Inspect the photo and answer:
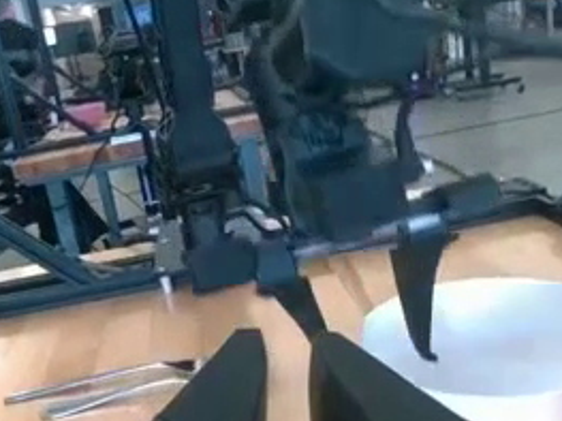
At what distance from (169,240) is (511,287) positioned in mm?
425

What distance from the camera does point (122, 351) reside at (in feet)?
2.063

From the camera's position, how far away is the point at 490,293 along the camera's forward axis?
0.489 m

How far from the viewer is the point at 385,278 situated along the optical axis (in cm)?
69.9

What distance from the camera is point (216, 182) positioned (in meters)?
0.699

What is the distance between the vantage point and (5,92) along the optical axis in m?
2.074

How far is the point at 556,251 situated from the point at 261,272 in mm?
410

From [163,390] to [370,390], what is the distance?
488 mm

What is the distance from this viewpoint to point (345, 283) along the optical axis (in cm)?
70.3

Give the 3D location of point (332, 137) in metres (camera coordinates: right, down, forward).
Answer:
(0.026, -0.038, 0.373)

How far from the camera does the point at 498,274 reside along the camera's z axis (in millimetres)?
664

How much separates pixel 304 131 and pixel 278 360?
253 millimetres

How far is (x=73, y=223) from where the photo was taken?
6.466 feet

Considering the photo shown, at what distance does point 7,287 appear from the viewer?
784mm

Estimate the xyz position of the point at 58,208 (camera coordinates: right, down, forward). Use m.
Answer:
(-0.638, -0.006, 1.948)

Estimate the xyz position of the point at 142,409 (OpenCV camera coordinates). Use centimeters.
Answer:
(-10.7, 15.3, 51.9)
